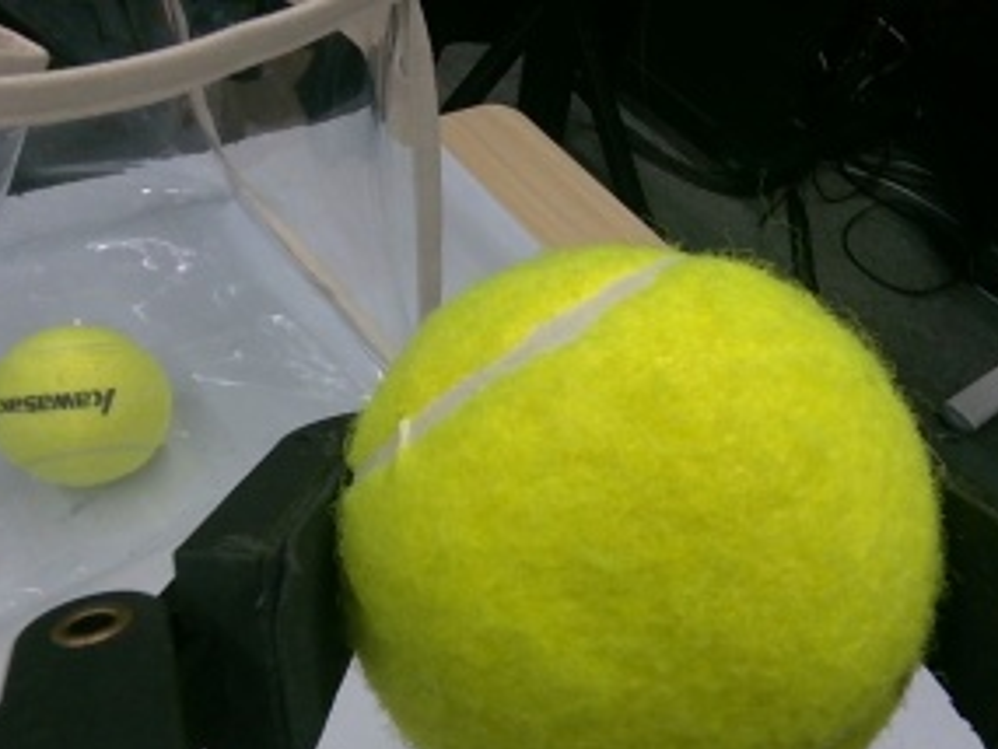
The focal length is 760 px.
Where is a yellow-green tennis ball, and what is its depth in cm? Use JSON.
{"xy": [642, 558], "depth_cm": 6.6}
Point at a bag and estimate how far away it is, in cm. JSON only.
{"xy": [176, 194], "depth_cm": 44.6}
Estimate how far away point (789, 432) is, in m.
0.068
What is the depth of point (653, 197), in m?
1.582
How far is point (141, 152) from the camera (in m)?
0.448
